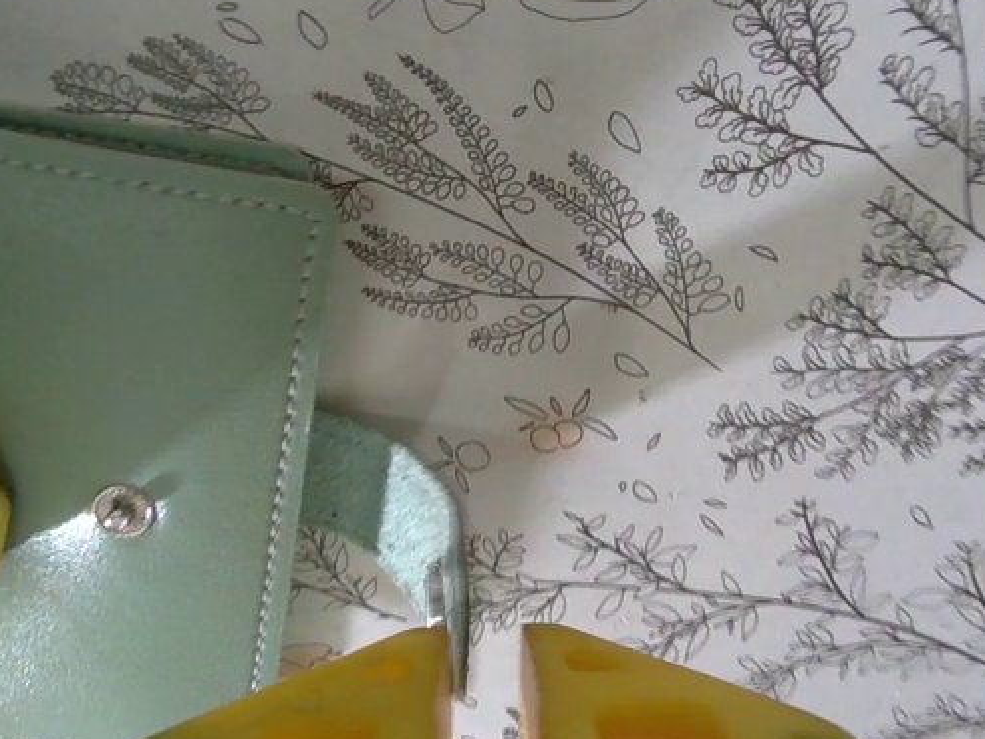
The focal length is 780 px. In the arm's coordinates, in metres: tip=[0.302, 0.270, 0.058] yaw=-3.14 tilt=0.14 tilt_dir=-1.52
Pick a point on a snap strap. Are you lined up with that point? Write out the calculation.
Snap strap: at (404, 515)
Where the gripper would land: (485, 494)
Offset right in the image ≈ -0.015 m
Offset up in the image ≈ -0.003 m
Image right, in the arm's axes = (cos(yaw), sin(yaw)) = (cos(-3.14), sin(-3.14)) = (-1.000, -0.002)
Image up, in the arm's axes = (-sin(yaw), cos(yaw)) = (0.002, -1.000)
Move = offset right × image right + offset up × image up = -0.015 × (-1.000, -0.002) + (-0.003) × (0.002, -1.000) = (0.015, 0.003) m
Target = tip + move = (0.302, 0.270) + (0.015, 0.003) = (0.317, 0.273) m
Length of the move = √(0.015² + 0.003²) = 0.015 m
Lined up (within 0.02 m)? 0.015 < 0.02, so yes
